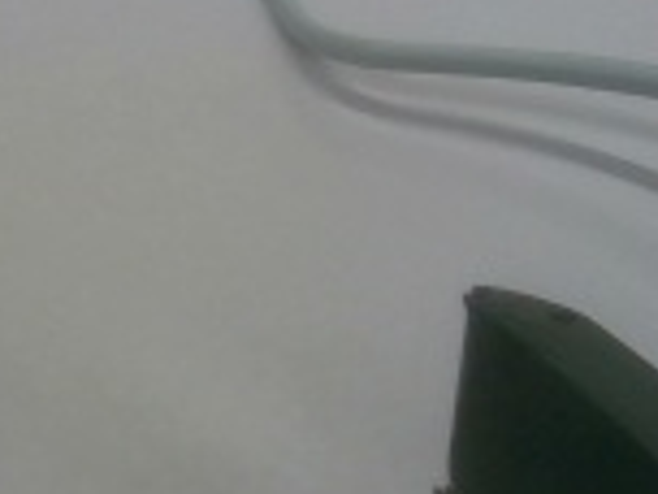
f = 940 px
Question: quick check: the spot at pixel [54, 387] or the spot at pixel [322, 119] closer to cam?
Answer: spot at pixel [54, 387]

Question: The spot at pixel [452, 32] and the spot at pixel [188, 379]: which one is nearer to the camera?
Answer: spot at pixel [188, 379]

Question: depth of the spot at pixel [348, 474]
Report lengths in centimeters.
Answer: 17.9

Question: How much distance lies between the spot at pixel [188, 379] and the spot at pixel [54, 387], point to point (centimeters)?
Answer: 2.8

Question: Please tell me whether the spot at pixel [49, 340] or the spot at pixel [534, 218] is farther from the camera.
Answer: spot at pixel [534, 218]

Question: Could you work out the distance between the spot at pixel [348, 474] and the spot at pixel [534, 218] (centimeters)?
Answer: 8.4

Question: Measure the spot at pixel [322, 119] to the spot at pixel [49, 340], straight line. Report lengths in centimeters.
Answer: 9.7

